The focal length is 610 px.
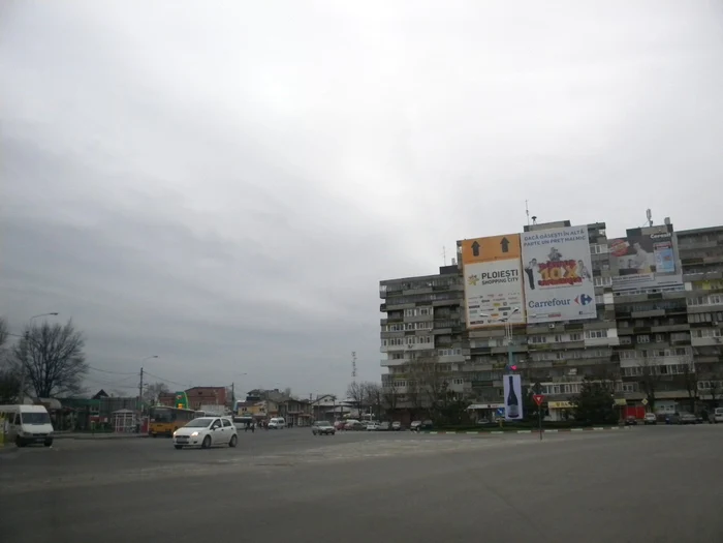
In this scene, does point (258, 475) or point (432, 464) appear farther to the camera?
point (432, 464)

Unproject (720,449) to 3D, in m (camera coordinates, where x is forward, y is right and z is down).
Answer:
(21.52, 12.66, 6.27)

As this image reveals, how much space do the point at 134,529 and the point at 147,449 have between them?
22849 mm

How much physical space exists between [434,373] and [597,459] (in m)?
61.6

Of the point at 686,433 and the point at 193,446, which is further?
the point at 686,433

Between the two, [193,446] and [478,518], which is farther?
[193,446]

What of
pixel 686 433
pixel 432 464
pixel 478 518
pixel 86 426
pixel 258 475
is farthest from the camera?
pixel 86 426

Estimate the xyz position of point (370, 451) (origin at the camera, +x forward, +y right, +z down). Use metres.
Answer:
(26.89, 0.39, 7.92)

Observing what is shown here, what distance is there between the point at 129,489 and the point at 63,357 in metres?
62.5

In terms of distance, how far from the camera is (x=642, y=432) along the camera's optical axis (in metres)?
38.8

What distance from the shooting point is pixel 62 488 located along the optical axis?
1286 centimetres

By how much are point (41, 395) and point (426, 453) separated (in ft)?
195

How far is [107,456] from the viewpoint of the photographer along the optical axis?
2359cm

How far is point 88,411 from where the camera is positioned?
246 feet

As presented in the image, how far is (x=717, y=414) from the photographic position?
64812 millimetres

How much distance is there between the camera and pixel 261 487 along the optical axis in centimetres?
1284

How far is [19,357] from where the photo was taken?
48.5m

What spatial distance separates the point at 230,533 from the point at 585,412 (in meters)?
52.3

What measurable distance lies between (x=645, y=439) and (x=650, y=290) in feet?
150

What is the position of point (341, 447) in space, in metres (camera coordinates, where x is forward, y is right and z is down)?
(31.03, -1.02, 8.93)

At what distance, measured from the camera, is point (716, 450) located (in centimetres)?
2114

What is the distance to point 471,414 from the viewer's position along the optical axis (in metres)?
76.9

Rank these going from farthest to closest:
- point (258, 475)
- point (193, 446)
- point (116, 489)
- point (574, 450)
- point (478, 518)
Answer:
point (193, 446), point (574, 450), point (258, 475), point (116, 489), point (478, 518)
